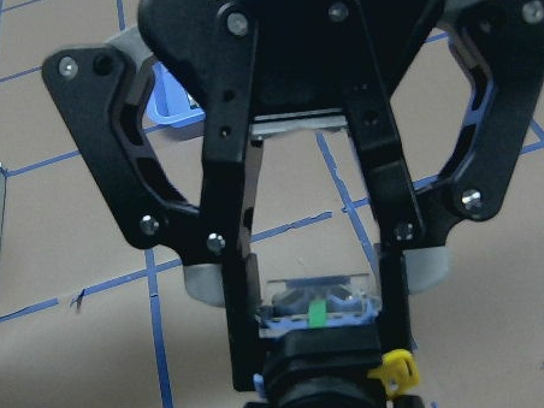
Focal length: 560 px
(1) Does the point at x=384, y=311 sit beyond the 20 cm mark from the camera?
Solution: no
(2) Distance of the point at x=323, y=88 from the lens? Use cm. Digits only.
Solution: 14.8
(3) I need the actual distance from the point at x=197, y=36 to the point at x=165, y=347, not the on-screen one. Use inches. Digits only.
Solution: 18.5
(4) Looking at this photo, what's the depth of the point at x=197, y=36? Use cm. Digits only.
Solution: 15.2
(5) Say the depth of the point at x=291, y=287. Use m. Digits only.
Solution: 0.169
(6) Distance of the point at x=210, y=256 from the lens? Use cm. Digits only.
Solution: 15.8
